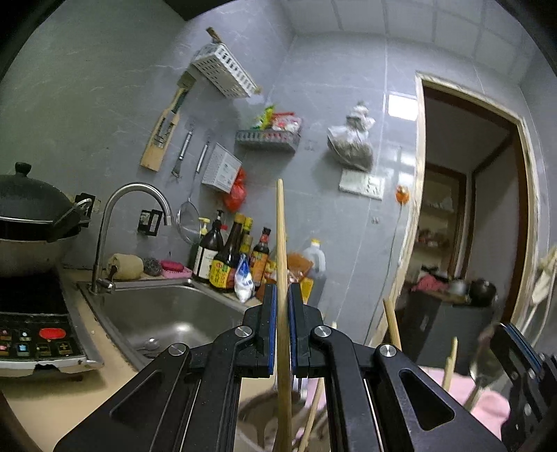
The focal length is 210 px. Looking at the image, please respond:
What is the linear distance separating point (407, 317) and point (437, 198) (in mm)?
1292

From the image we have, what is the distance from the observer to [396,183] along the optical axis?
0.708m

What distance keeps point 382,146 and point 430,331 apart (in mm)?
978

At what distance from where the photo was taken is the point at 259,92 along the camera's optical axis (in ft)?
2.346

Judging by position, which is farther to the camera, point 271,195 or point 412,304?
point 412,304

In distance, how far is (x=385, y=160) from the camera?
72.9cm

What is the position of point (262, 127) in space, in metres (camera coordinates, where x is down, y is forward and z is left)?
(-0.455, 0.820, 0.072)

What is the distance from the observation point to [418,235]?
1.772m

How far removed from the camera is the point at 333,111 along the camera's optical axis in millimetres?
825

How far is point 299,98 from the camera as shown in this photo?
0.893m

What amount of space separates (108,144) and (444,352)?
1.713 metres

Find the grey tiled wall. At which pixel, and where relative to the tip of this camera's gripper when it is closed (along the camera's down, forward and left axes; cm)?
(323, 215), offset (-10.8, 66.2, -16.7)

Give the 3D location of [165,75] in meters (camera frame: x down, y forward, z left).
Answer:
(-0.486, 0.444, 0.348)

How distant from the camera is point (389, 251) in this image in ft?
2.295

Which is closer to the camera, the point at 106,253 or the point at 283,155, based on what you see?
the point at 106,253

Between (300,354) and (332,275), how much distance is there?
2.365ft

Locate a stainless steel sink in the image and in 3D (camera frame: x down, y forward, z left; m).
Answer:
(164,312), at (0.233, 0.545, 0.347)

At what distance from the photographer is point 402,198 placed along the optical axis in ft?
2.249

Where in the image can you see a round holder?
(260, 410)

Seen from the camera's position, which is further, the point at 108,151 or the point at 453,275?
the point at 453,275
